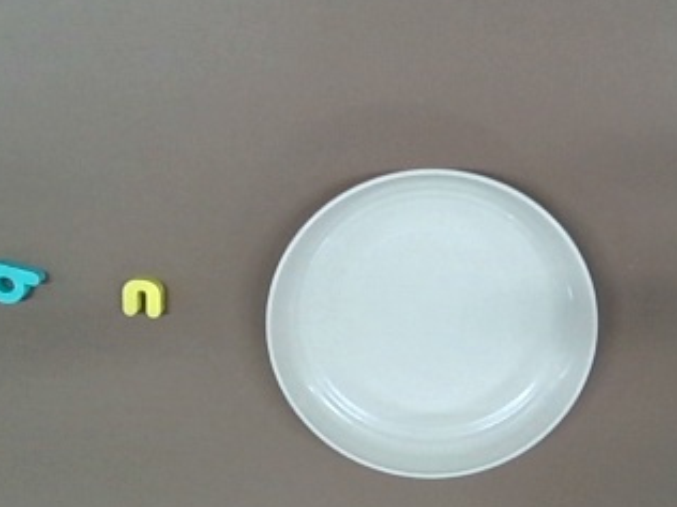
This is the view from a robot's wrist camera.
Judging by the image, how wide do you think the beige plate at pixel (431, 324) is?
0.198 meters
